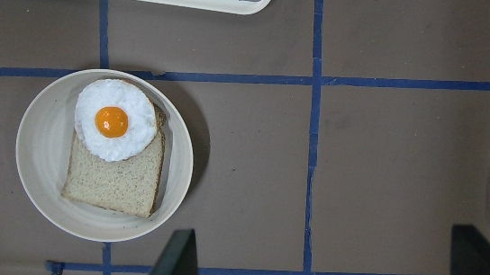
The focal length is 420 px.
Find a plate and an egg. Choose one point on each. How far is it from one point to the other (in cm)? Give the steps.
Plate: pixel (47, 125), depth ≈ 48.0 cm
Egg: pixel (114, 116), depth ≈ 45.9 cm
Offset in the image plane ≈ 8.7 cm
Depth offset = 48.0 - 45.9 = 2.1 cm
Straight-line distance = √(offset in the image plane² + depth offset²) = √(8.7² + 2.1²) = 8.9 cm
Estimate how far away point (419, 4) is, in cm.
47.2
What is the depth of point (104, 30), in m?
0.478
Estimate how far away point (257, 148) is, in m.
0.493
